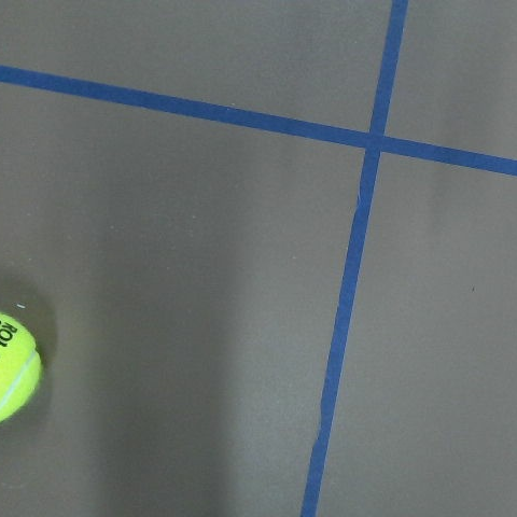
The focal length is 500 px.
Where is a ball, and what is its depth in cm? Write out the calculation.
Pixel: (13, 361)
Opposite edges: (14, 318), (14, 413)
Apparent size = 413 − 318 = 95 px
Physical size ≈ 5.5 cm
Distance = focal length × physical size ÷ apparent size = 500 × 5.5 ÷ 95 = 28.9 cm
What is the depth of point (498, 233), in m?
0.336
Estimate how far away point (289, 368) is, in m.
0.336
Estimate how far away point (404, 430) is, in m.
0.345
